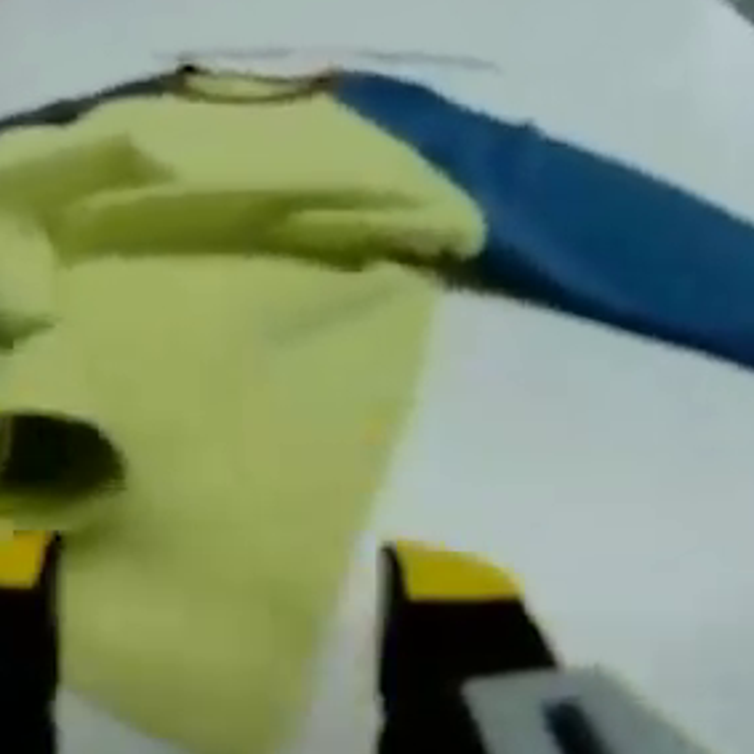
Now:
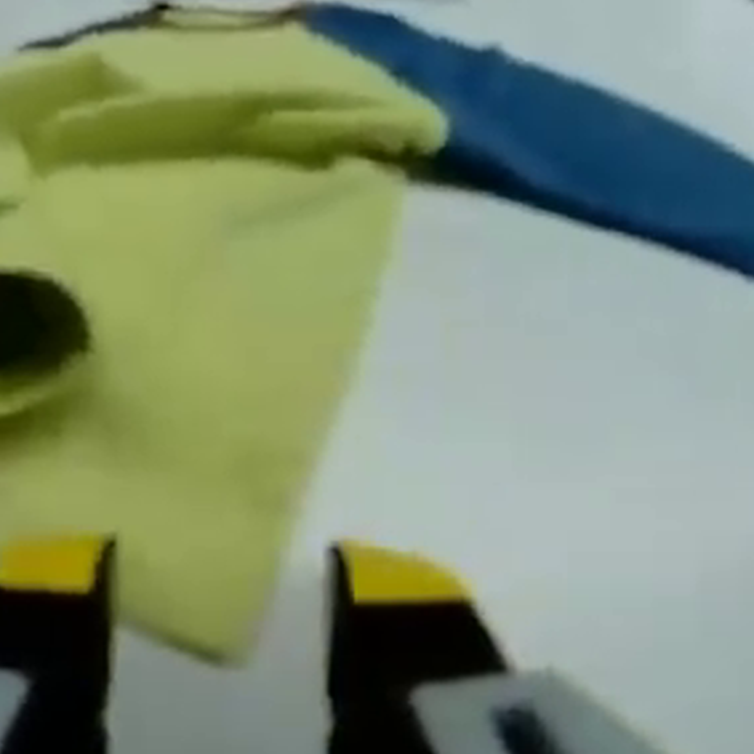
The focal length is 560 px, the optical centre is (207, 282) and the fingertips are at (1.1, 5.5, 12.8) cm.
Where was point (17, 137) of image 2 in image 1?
[41, 223]
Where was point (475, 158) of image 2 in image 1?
[511, 262]
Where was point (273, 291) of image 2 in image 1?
[305, 409]
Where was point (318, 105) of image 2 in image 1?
[351, 204]
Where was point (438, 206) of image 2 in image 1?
[472, 313]
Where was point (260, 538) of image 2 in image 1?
[291, 660]
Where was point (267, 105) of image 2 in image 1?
[300, 203]
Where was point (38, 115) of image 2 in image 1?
[64, 200]
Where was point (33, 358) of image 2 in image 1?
[64, 474]
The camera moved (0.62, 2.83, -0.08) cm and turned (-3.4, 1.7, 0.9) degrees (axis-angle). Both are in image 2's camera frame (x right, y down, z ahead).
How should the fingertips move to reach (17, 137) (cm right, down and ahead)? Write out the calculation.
In image 1: (41, 223)
Lens distortion: too large to triangulate
Estimated depth ~ 27.3 cm
Right of the camera ~ -9.9 cm
Down from the camera ~ -7.6 cm
Offset = (right, down, depth) - fingertips = (-9.9, -7.6, 27.3) - (1.1, 5.5, 12.8) = (-11.0, -13.1, 14.5) cm
If I closed now, would that point be between the fingertips? no
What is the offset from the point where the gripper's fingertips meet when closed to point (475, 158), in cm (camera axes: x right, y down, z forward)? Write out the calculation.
In image 1: (511, 262)
Lens distortion: too large to triangulate
Estimated depth ~ 20.9 cm
Right of the camera ~ 11.1 cm
Down from the camera ~ -5.1 cm
Offset = (right, down, depth) - fingertips = (11.1, -5.1, 20.9) - (1.1, 5.5, 12.8) = (10.0, -10.6, 8.1) cm
If I closed now, would that point be between the fingertips? no
